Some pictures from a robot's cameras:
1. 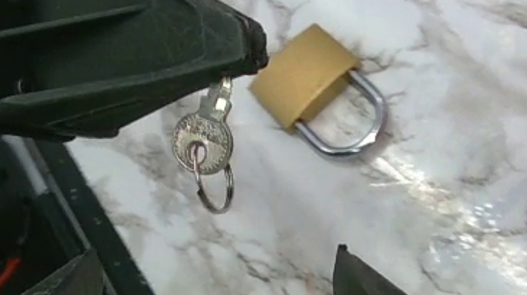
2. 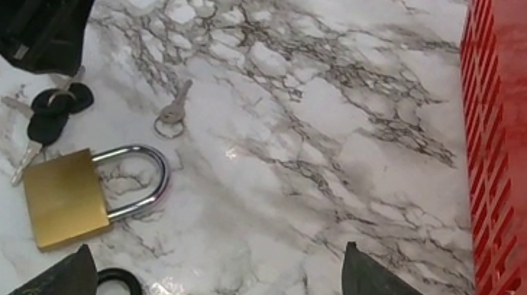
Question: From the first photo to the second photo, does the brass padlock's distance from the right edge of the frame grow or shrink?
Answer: grow

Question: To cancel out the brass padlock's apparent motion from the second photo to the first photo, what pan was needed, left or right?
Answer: right

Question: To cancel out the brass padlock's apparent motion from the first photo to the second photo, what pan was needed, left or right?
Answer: left

